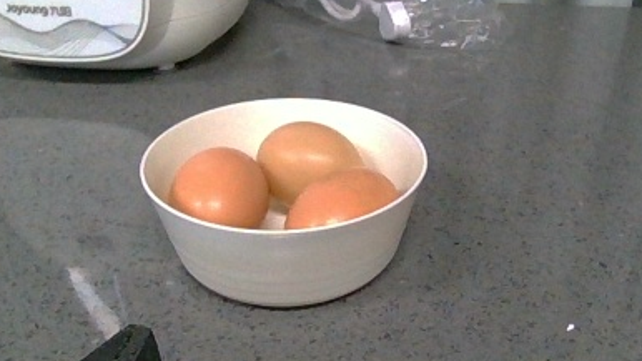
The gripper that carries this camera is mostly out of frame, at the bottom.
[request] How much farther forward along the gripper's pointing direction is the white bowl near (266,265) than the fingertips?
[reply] 12.2 centimeters
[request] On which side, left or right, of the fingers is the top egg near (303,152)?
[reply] left
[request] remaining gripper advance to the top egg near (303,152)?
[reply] 19.0 centimeters
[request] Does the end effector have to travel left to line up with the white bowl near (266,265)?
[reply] yes
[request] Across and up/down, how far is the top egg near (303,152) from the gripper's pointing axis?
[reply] left: 3.5 centimeters; down: 6.1 centimeters
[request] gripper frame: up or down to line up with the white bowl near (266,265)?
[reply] down
